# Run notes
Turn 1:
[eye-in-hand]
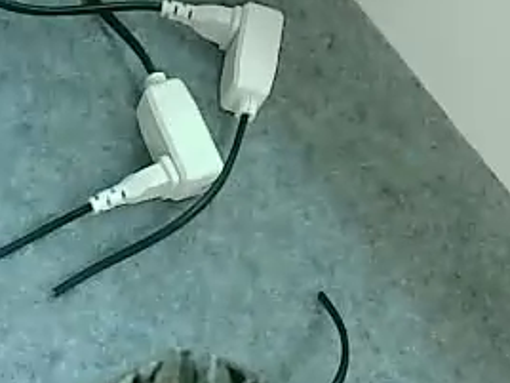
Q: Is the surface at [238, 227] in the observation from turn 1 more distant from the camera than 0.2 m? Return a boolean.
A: True
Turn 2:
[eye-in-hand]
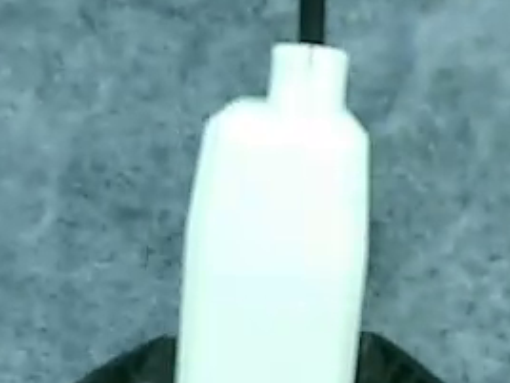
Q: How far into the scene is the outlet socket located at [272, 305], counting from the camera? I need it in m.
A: From the look of it, the outlet socket located at [272, 305] is 0.112 m from the camera.
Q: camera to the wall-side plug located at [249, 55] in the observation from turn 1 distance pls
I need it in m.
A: The camera depth at the wall-side plug located at [249, 55] in the observation from turn 1 is 0.416 m.
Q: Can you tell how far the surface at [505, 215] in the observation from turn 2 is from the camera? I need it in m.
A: The surface at [505, 215] in the observation from turn 2 is at a depth of 0.131 m.
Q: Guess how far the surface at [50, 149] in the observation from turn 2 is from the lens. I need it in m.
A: In camera coordinates, the surface at [50, 149] in the observation from turn 2 has a depth of 0.152 m.
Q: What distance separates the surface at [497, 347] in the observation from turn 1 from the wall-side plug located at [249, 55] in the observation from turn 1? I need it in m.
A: The vector from the surface at [497, 347] in the observation from turn 1 to the wall-side plug located at [249, 55] in the observation from turn 1 has a length of 0.197 m.
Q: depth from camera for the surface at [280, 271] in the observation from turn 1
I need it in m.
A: The camera is separated from the surface at [280, 271] in the observation from turn 1 by 0.410 m.
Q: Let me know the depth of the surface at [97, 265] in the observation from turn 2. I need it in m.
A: From where the picture was taken, the surface at [97, 265] in the observation from turn 2 is about 0.151 m away.
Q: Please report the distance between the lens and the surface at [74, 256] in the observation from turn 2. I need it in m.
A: The depth of the surface at [74, 256] in the observation from turn 2 is 0.152 m.
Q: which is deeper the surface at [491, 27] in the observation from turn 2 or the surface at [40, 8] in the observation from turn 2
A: Comparing the surface at [40, 8] in the observation from turn 2 and the surface at [491, 27] in the observation from turn 2, the more distant object is the surface at [40, 8] in the observation from turn 2.
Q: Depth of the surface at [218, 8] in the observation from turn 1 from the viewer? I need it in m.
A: Measured from the camera, the surface at [218, 8] in the observation from turn 1 is 0.431 m away.
